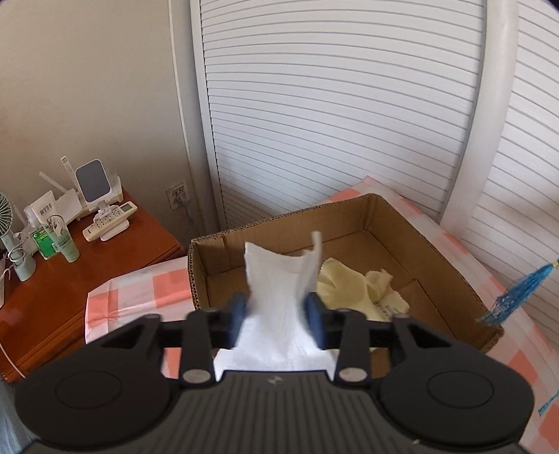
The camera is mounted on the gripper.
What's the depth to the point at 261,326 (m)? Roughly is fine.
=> Roughly 0.14 m.
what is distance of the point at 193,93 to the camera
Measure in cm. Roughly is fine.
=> The point at 193,93 sits about 75 cm away.
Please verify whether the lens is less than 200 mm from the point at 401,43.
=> no
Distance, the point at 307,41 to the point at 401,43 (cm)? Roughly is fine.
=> ~20 cm
